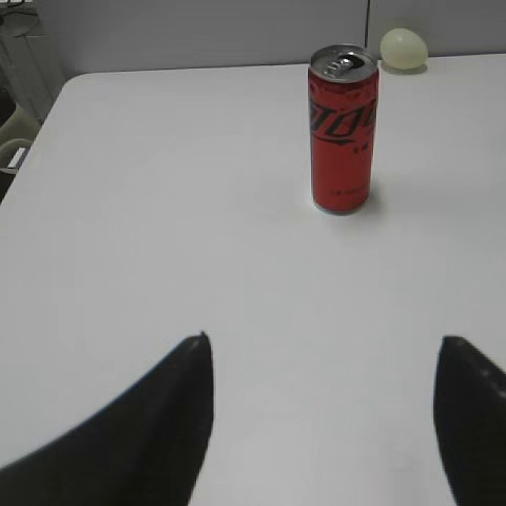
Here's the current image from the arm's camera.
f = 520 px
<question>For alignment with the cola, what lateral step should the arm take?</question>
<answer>20 millimetres to the right.</answer>
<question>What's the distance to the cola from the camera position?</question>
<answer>Around 399 millimetres.</answer>
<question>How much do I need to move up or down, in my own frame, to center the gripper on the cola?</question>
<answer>12 millimetres up.</answer>
